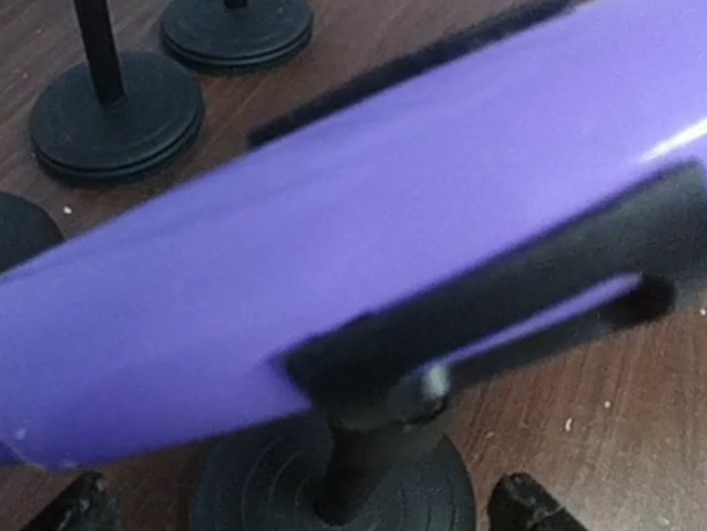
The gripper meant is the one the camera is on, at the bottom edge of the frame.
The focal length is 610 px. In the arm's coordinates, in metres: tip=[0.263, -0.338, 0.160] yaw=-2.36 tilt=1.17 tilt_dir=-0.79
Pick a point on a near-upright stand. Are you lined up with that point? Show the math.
Near-upright stand: pixel (235, 22)
Going straight down, the gripper lands at: (305, 510)
Offset right in the image ≈ -0.047 m
Offset up in the image ≈ 0.334 m
Image right, in the arm's axes = (cos(yaw), sin(yaw)) = (cos(-2.36), sin(-2.36)) = (-0.710, -0.704)
Image up, in the arm's axes = (-sin(yaw), cos(yaw)) = (0.704, -0.710)
Move = offset right · image right + offset up · image up = -0.047 · (-0.710, -0.704) + 0.334 · (0.704, -0.710) = (0.269, -0.204) m
Target = tip + move = (0.263, -0.338) + (0.269, -0.204) = (0.532, -0.542) m
Distance to move = √(0.269² + (-0.204)²) = 0.338 m
Lined up (within 0.02 m)? 0.338 ≥ 0.02, so no
